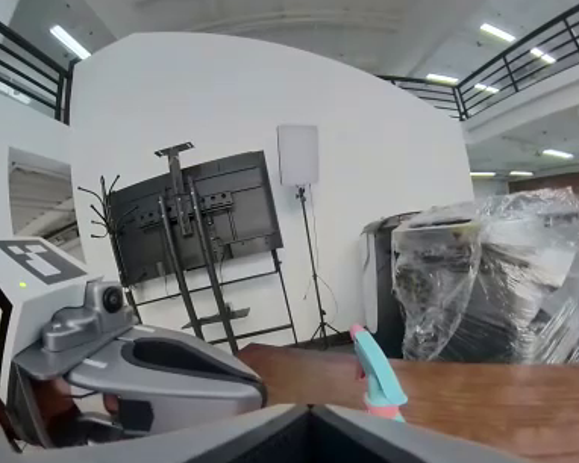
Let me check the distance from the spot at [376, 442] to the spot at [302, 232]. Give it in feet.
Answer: 5.3
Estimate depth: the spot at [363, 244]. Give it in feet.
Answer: 5.2
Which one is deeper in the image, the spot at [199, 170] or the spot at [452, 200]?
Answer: spot at [452, 200]
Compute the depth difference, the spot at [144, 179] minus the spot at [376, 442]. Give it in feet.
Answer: 4.9
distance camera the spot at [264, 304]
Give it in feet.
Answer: 5.2
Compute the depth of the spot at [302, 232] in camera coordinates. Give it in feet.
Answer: 5.5
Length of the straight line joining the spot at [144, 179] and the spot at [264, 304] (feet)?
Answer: 4.1
